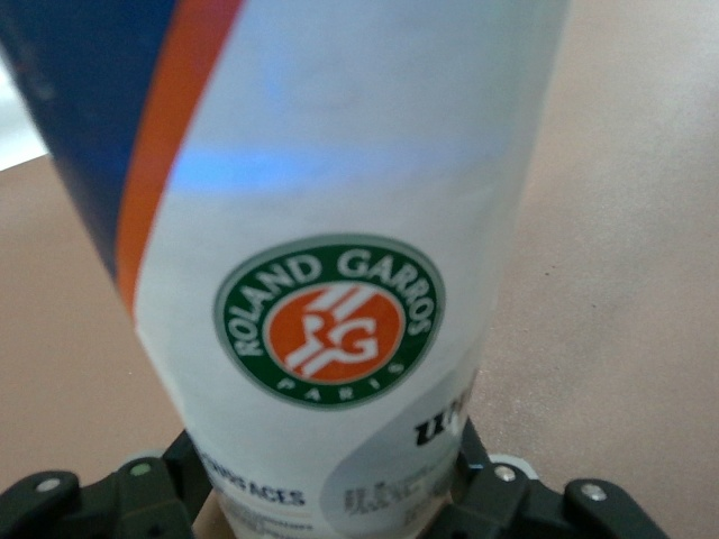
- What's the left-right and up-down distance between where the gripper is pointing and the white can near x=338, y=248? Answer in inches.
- 0.3 inches to the right; 2.9 inches up
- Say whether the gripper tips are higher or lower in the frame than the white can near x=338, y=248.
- lower
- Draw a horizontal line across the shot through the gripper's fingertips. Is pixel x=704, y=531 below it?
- yes
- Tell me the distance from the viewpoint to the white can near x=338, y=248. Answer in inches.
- 2.3 inches
